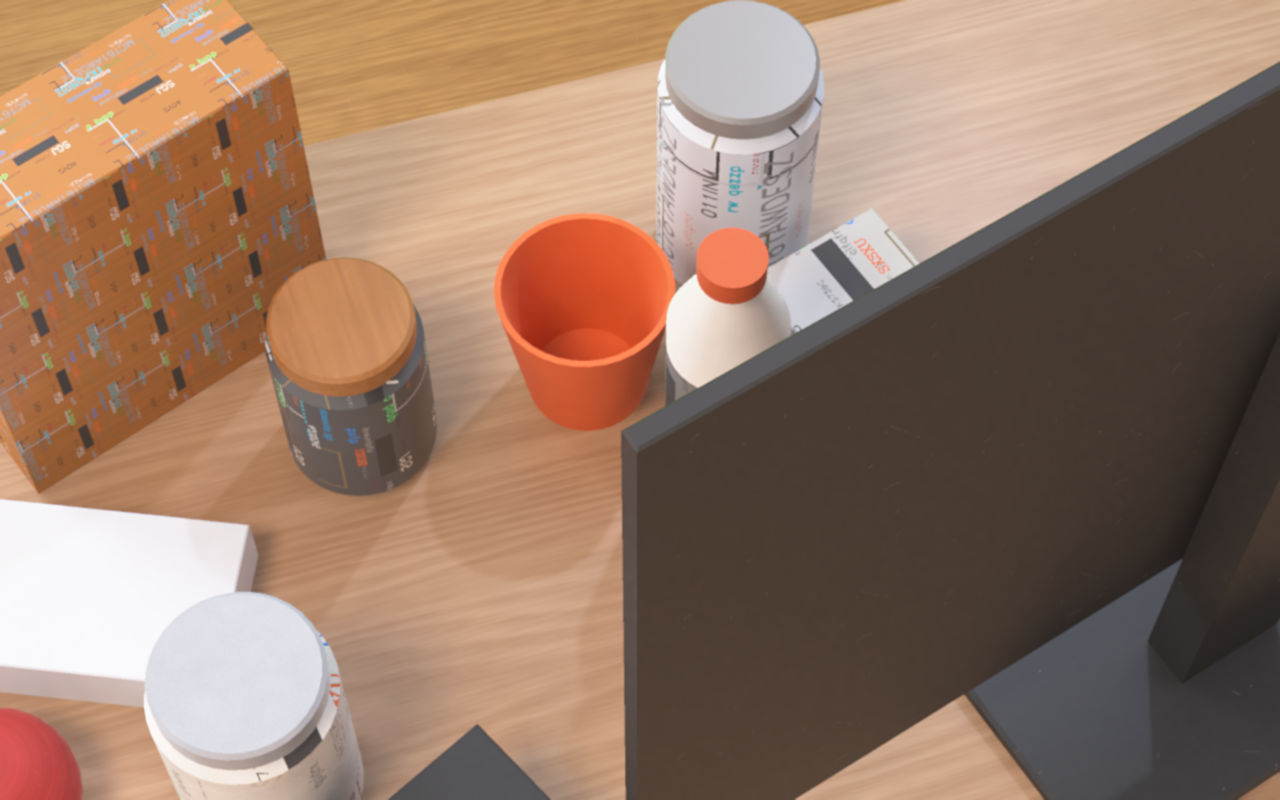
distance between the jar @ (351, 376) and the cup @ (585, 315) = 0.163 metres
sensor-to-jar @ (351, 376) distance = 1.093 metres
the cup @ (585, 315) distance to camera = 1.219 metres
